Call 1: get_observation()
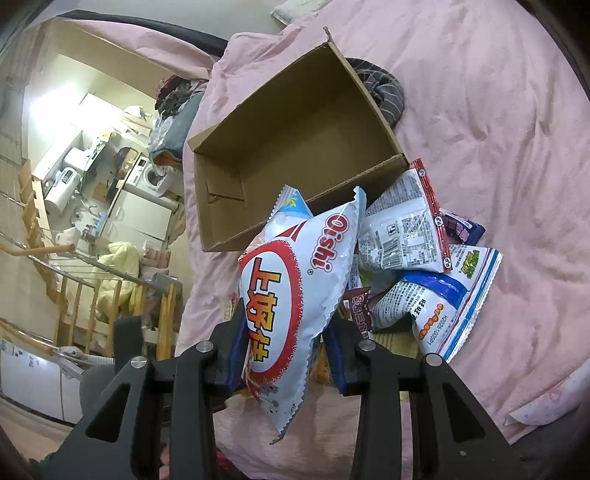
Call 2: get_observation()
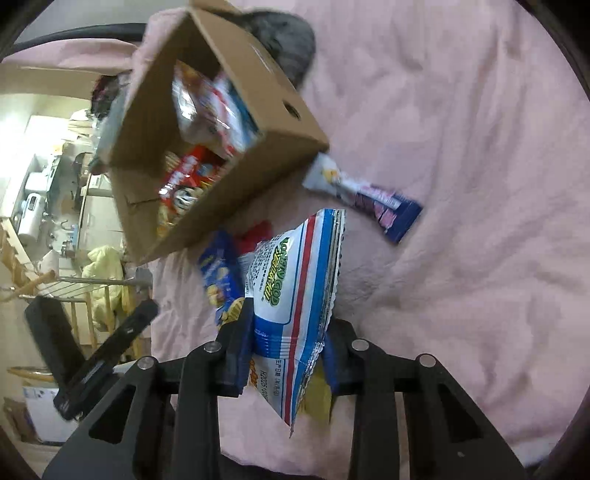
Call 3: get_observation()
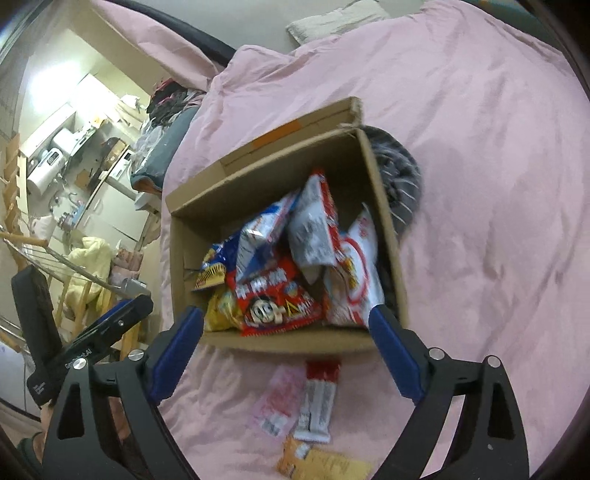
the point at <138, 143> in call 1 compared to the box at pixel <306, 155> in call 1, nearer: the box at pixel <306, 155> in call 1
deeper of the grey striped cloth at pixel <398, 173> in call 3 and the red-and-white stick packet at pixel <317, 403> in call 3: the grey striped cloth
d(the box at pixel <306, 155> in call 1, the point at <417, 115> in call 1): 7 inches
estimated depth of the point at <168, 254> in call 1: 89 inches
